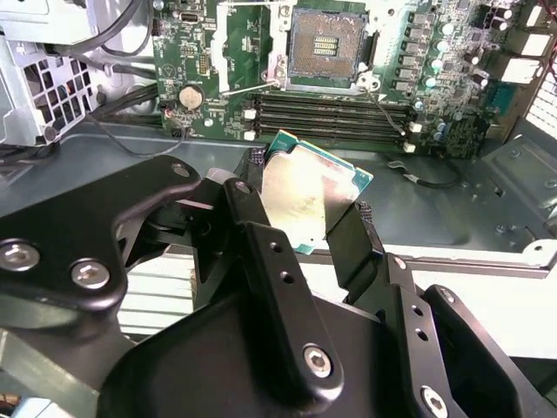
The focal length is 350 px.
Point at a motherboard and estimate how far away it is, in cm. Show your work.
Pixel: (405, 76)
Endpoints: (157, 78), (540, 78)
Apparent size = 540 - 157 = 383 px
Physical size ~ 31.1 cm
Depth = focal length * physical size / apparent size = 350 * 31.1 / 383 = 28.4 cm
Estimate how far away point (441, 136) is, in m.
0.32
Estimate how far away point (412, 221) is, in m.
0.26
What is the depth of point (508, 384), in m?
0.09
